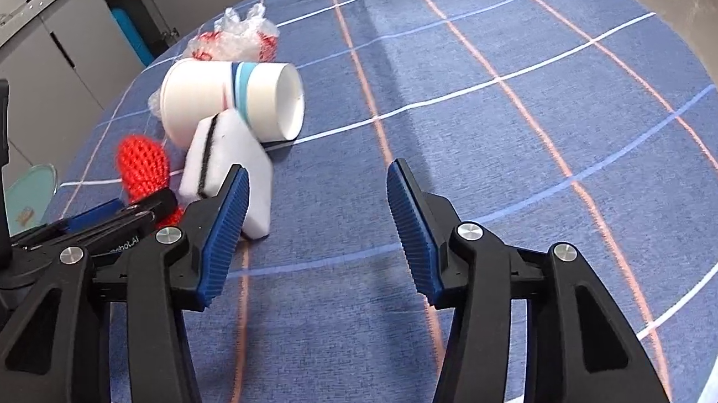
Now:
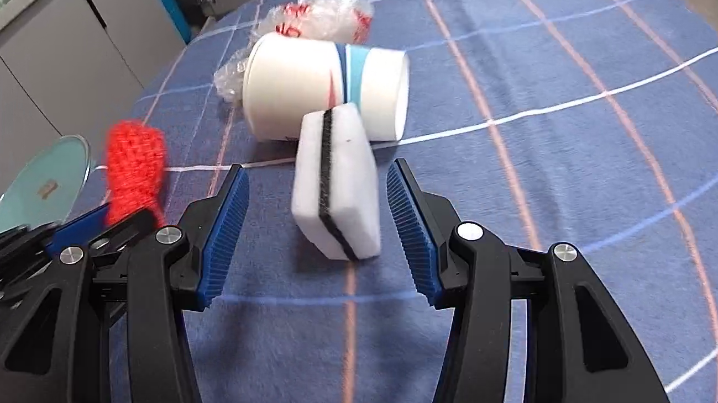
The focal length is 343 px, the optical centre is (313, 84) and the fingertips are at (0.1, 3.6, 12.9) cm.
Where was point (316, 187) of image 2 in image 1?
[197, 175]
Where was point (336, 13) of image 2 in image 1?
[242, 36]
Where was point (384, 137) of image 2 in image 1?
[275, 138]
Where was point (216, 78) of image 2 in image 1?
[150, 102]
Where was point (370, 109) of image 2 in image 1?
[255, 113]
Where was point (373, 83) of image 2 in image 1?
[256, 91]
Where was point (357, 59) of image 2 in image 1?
[244, 73]
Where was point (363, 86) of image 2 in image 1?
[248, 95]
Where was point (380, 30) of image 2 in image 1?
[294, 47]
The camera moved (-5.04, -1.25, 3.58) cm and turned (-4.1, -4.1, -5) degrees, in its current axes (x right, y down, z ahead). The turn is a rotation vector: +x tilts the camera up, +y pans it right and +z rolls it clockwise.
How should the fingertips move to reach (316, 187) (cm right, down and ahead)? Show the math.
Match in image 1: (197, 175)
Lens distortion: too large to triangulate
Estimated depth: about 13.1 cm
Right of the camera: about 0.1 cm
Down from the camera: about 4.1 cm
From the fingertips = (right, down, depth) - fingertips = (0.1, 4.1, 13.1) - (0.1, 3.6, 12.9) = (0.0, 0.5, 0.2) cm
Would closing now pinch that exact spot? yes
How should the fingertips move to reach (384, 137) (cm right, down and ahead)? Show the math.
Match in image 1: (275, 138)
Lens distortion: small
Without the rotation = (275, 138) rotated by (4.1, 4.1, 5) degrees = (296, 110)
Shift in x = 296 - 384 = -88 px
Pixels from centre = 296 - 313 = -17 px
Depth = (focal length * move right - pixels from centre * move ahead) / shift = (343 * (-5.04) - (-17) * 3.58) / (-88) = (-1728.72 - (-60.86)) / (-88) = -1667.86 / (-88) = 19.0 cm
Right of the camera: about 4.1 cm
Down from the camera: about 3.0 cm
From the fingertips = (right, down, depth) - fingertips = (4.1, 3.0, 19.0) - (0.1, 3.6, 12.9) = (4.0, -0.6, 6.1) cm
Would closing now pinch that exact spot? no
